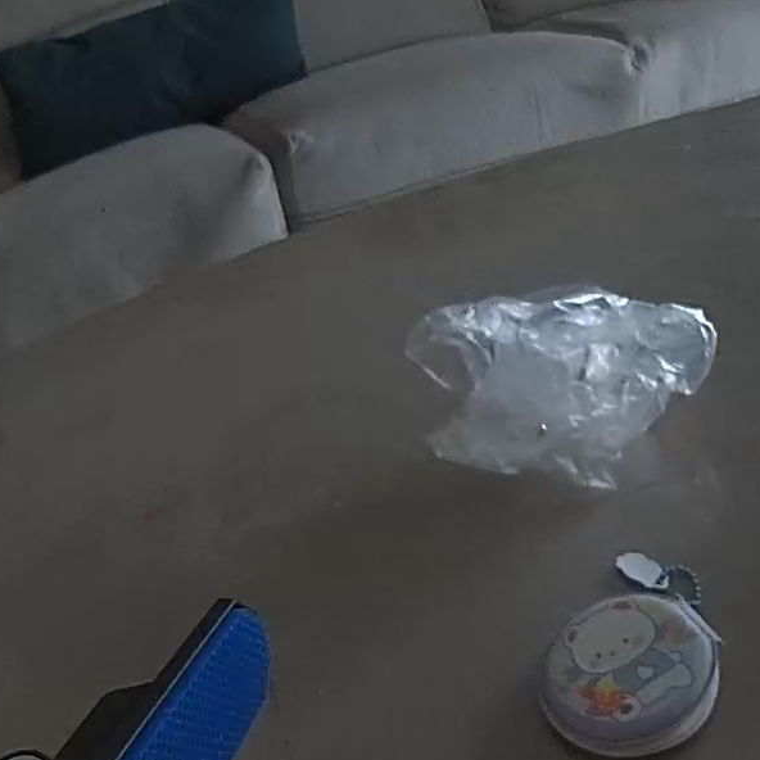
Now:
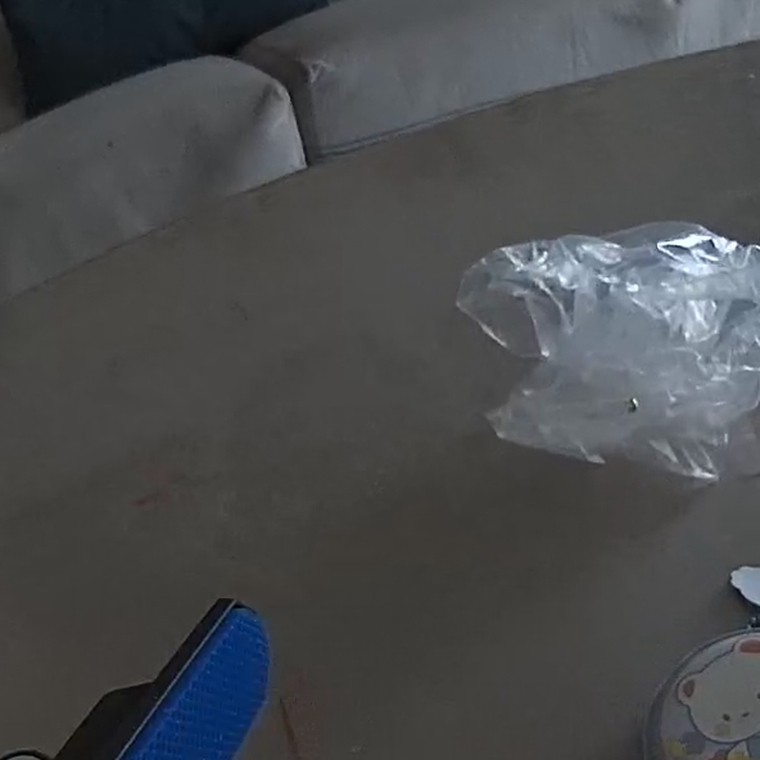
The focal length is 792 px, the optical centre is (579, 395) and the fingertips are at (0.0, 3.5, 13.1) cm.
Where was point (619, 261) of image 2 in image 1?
[531, 316]
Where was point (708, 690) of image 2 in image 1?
[585, 636]
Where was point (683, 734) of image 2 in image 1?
[565, 668]
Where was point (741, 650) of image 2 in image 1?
[612, 608]
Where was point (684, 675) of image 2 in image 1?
[568, 627]
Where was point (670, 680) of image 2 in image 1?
[558, 632]
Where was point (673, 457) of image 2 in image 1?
[575, 470]
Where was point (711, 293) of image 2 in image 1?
[606, 339]
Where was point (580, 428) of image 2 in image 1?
[501, 448]
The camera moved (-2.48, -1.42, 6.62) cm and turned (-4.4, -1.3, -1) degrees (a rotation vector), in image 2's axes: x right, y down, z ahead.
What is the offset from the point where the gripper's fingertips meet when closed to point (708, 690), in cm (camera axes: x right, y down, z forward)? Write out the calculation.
Same point in image 1: (585, 636)
Lens distortion: large, but it mostly cancels out here
Without the rotation = (585, 636) rotated by (4.4, 1.3, 1) degrees = (599, 571)
Disparity in y = 571 - 690 = -119 px
Pixels from centre = 571 - 395 = 176 px
Depth = (focal length * move down - pixels from centre * move ahead) / disparity = (792 * (-1.42) - 176 * 6.62) / (-119) = (-1124.64 - 1165.12) / (-119) = -2289.76 / (-119) = 19.2 cm
Right of the camera ≈ 3.3 cm
Down from the camera ≈ 7.6 cm
Offset = (right, down, depth) - fingertips = (3.3, 7.6, 19.2) - (0.0, 3.5, 13.1) = (3.3, 4.1, 6.1) cm
Is that point where the fingertips would close? no
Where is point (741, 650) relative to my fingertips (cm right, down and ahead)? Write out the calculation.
Same point in image 1: (612, 608)
Lens distortion: large, but it mostly cancels out here
Without the rotation = (612, 608) rotated by (4.4, 1.3, 1) degrees = (626, 545)
Disparity in x = 626 - 741 = -115 px
Pixels from centre = 626 - 579 = 47 px
Depth = (focal length * move right - pixels from centre * move ahead) / disparity = (792 * (-2.48) - 47 * 6.62) / (-115) = (-1964.16 - 311.14) / (-115) = -2275.3 / (-115) = 19.8 cm
Right of the camera ≈ 4.2 cm
Down from the camera ≈ 6.7 cm
Offset = (right, down, depth) - fingertips = (4.2, 6.7, 19.8) - (0.0, 3.5, 13.1) = (4.2, 3.2, 6.7) cm
Is that point where the fingertips would close? no
